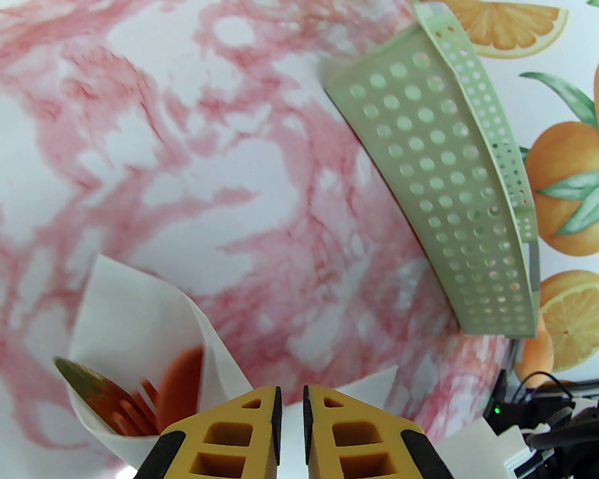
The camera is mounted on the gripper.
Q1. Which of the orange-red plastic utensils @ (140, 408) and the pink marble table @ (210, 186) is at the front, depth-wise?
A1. the orange-red plastic utensils

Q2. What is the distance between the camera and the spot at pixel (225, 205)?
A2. 12.9 centimeters

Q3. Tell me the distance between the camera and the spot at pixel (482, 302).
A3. 22.9 centimeters

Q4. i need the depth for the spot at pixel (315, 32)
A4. 19.3 centimeters

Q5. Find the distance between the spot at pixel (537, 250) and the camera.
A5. 28.2 centimeters

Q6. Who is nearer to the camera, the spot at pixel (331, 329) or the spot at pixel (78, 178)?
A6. the spot at pixel (78, 178)

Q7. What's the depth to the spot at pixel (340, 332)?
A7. 16.2 centimeters

